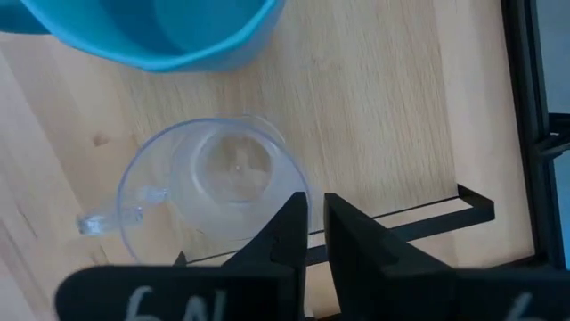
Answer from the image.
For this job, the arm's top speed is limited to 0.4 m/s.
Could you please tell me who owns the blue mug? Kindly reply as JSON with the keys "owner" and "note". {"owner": null, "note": "The photo does not show who owns the blue mug, so I cannot tell."}
Say whether the arm needs to shift left or right to align with the blue mug at (x=159, y=31). left
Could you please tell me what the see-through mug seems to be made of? It seems to be made of clear glass or clear plastic.
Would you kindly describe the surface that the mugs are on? They are on a light brown surface with a visible wood grain.
How far does the hand have to reach forward to get level with the blue mug at (x=159, y=31) in cm? 8.1 centimetres
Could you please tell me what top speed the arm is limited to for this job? 0.4 m/s
